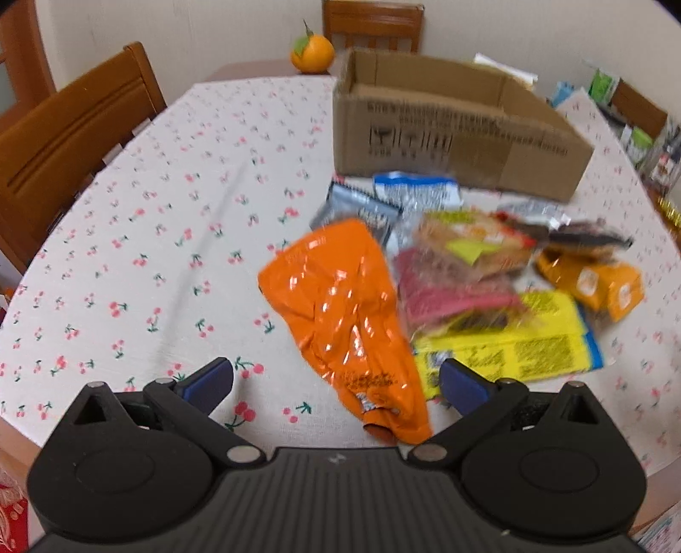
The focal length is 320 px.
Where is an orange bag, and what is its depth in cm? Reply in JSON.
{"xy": [341, 306], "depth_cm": 16.1}
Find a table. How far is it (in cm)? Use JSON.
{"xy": [128, 255], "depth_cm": 21.5}
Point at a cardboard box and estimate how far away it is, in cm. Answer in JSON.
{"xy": [447, 141], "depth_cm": 22.9}
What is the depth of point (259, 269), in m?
0.21
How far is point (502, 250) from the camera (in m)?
0.16
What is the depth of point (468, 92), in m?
0.39
